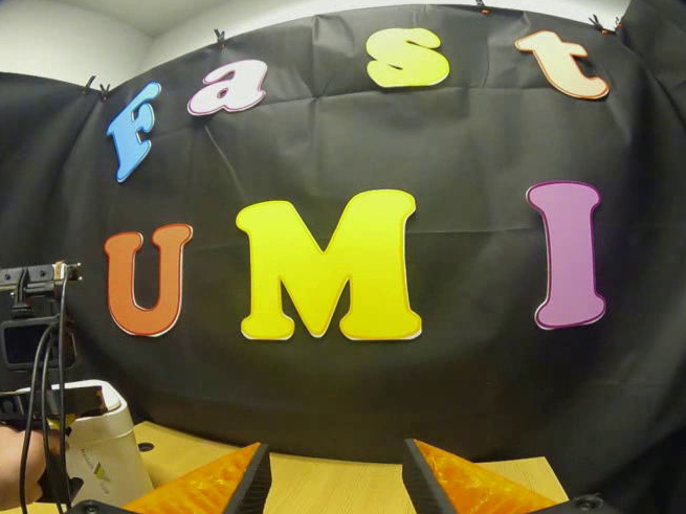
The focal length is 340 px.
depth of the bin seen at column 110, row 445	325 millimeters
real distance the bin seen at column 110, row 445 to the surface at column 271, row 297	440 millimeters
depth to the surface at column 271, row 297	662 millimeters
